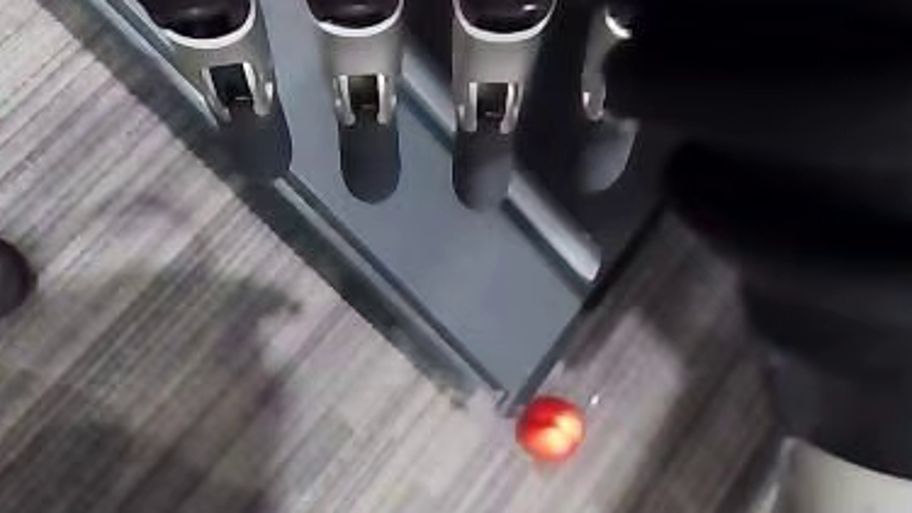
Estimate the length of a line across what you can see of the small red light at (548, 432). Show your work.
Real size ≈ 6.2 cm
Endpoints: (535, 458), (564, 401)
Apparent size = √((564 − 535)² + (458 − 401)²) = 64 px
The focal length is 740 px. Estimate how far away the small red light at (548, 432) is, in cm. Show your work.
Depth = focal length × real size / apparent size = 740 × 6.2 / 64 = 71.7 cm
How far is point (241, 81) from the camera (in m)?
0.137
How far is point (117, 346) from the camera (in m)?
0.570
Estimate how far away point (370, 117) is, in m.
0.158
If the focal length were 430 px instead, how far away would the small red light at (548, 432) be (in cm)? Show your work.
Depth = focal length × real size / apparent size = 430 × 6.2 / 64 = 41.7 cm
